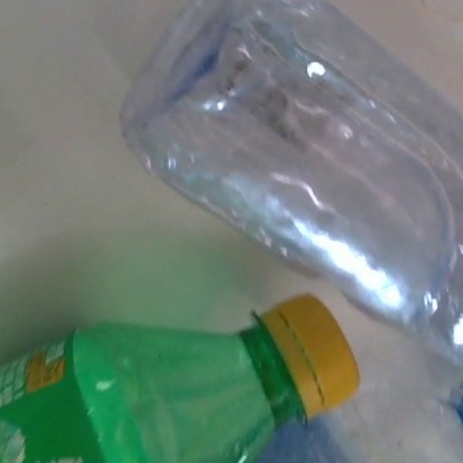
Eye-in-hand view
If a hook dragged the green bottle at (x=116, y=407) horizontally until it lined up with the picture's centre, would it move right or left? right
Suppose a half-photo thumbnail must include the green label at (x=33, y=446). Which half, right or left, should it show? left
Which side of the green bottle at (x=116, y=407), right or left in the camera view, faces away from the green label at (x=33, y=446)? right
